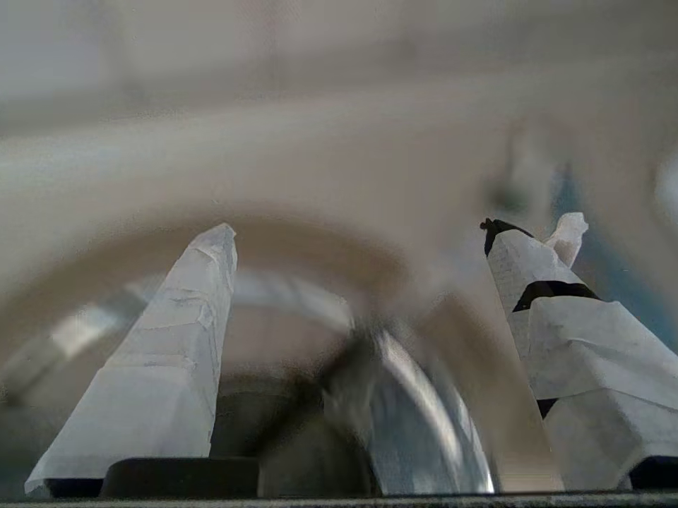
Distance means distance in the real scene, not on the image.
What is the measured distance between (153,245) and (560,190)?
0.240m

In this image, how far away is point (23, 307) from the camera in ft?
0.704

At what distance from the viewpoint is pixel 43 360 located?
0.207m

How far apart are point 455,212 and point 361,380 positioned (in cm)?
11.2

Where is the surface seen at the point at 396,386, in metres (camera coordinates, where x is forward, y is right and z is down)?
(0.221, 0.028, 0.064)

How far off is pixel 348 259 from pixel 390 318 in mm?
39

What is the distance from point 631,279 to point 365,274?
15.2 centimetres

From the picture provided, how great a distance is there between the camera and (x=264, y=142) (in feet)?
0.886

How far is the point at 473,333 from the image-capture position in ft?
0.785

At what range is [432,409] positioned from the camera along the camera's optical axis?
0.219m

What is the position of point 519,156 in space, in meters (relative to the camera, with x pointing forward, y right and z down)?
(0.289, 0.114, -0.061)

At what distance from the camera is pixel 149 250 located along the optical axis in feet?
0.767

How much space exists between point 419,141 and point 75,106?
0.197 m

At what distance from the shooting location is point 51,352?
8.23 inches

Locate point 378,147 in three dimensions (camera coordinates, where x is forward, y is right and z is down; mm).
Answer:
(278, 24, -65)

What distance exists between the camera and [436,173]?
276mm

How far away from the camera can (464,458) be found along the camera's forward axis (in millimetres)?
213

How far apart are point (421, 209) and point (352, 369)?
101 mm
